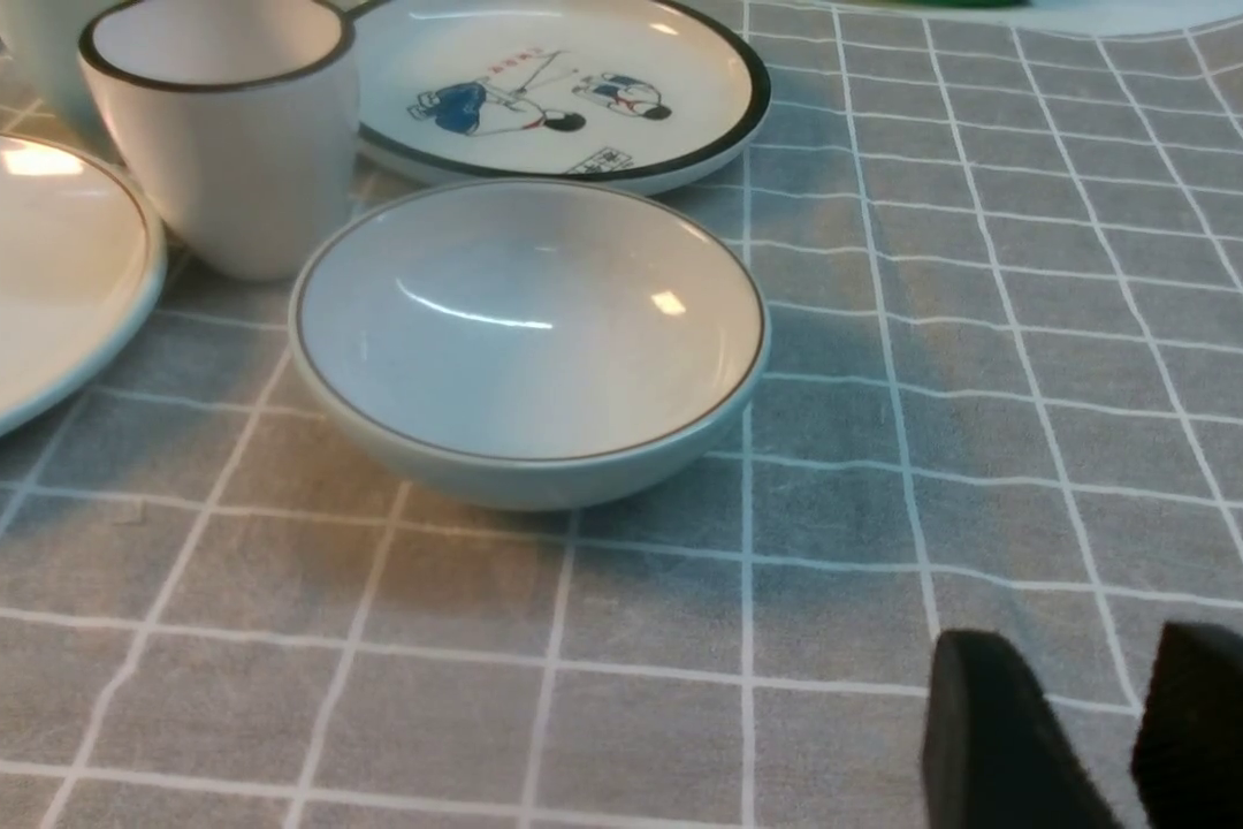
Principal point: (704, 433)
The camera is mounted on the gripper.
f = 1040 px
Q1. If the camera's axes are x right, y down, z forward, what are the coordinates of the plain cup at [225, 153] relative to the camera, in centimetres?
A1. -13.7, -8.1, 30.2

